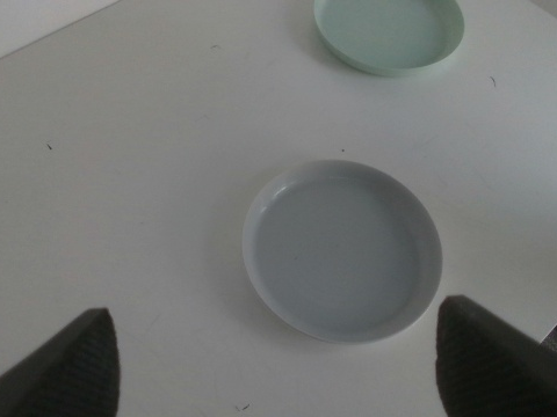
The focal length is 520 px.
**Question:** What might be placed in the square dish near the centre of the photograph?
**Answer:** The dish near the centre is round rather than square, and it appears to be empty.

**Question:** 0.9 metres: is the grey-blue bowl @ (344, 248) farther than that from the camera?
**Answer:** No.

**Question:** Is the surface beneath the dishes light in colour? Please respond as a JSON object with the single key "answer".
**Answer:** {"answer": "yes"}

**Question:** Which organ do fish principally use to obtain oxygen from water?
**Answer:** Fish principally use their gills to obtain oxygen from water.

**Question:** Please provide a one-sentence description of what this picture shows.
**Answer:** The picture shows a shallow grey-blue dish and a partly visible mint-green dish on a pale, lightly marked surface, with two dark gripper fingers at the lower edge.

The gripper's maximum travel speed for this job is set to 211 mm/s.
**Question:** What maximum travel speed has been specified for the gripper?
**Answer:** 211 mm/s

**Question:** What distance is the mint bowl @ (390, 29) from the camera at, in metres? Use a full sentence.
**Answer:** The depth of the mint bowl @ (390, 29) is 0.691 metres.

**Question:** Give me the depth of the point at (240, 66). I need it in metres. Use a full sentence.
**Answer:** The point at (240, 66) sits 0.641 metres from the camera.

